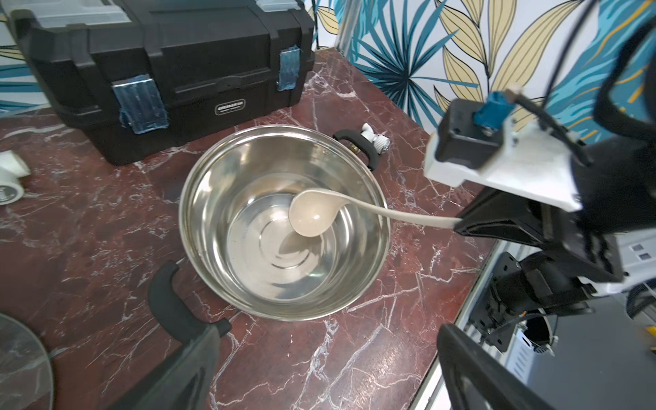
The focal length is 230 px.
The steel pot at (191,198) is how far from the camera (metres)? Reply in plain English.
Along the camera's viewing axis, the steel pot at (191,198) is 0.265 metres out.
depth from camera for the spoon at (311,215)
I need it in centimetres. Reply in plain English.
In camera coordinates, the spoon at (311,215) has a depth of 36.5 centimetres.
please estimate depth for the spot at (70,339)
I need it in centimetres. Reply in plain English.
The camera is separated from the spot at (70,339) by 26.1 centimetres.
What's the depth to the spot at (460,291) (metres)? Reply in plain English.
The spot at (460,291) is at a depth of 0.436 metres.
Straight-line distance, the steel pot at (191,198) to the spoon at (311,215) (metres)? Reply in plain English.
The steel pot at (191,198) and the spoon at (311,215) sit about 0.166 metres from each other.
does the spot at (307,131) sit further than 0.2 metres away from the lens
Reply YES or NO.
YES
